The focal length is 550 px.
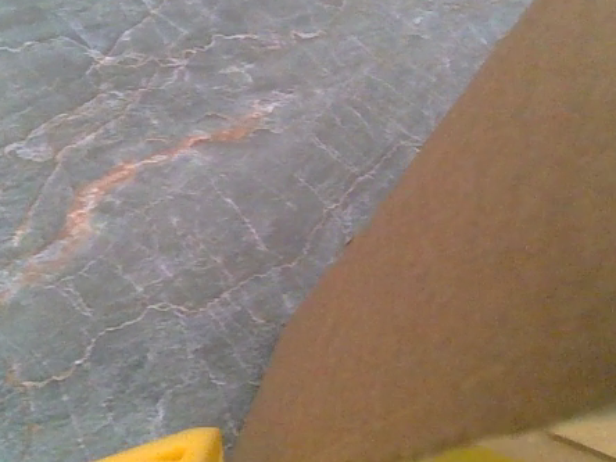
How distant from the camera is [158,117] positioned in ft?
0.614

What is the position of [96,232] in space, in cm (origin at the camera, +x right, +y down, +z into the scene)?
(-6.3, 0.0, 15.9)

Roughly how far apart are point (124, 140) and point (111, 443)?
95 mm

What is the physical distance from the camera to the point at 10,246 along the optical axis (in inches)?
5.85

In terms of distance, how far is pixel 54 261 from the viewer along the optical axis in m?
0.150

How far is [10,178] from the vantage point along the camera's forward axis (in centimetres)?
15.9

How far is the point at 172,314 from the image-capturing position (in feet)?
0.503

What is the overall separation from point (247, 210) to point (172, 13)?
3.71 inches

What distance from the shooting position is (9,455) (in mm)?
124

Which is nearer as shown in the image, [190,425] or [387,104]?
[190,425]

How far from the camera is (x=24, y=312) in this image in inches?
5.55

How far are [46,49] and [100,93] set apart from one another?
2.7 cm

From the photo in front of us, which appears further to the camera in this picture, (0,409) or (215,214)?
(215,214)

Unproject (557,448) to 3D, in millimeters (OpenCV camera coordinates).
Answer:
(78, 68, 174)

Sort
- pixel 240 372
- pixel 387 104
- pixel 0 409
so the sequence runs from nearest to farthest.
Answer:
pixel 0 409 < pixel 240 372 < pixel 387 104

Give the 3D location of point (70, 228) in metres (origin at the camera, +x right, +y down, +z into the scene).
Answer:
(-0.070, -0.001, 0.157)

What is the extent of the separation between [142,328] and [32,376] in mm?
30

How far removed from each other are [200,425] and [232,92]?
120mm

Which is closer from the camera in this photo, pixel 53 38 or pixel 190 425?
pixel 190 425

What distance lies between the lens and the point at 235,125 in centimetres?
19.5

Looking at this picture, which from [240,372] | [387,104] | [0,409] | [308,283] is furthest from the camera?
[387,104]

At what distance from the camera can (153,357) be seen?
0.478ft

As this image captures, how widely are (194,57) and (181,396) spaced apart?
0.127 metres
